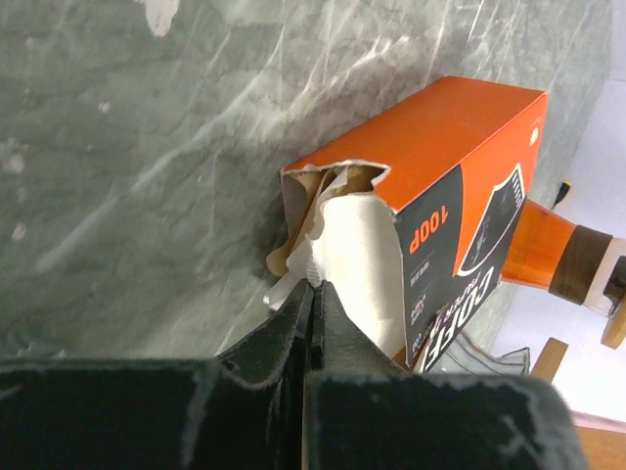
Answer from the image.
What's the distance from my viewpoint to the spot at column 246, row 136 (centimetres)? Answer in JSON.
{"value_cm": 13.9}
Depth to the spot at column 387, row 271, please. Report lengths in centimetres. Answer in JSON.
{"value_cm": 14.3}
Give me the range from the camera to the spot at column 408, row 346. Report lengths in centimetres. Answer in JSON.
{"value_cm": 16.3}
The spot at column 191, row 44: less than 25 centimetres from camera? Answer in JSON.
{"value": true}
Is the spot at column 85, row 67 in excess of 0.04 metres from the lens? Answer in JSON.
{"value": true}
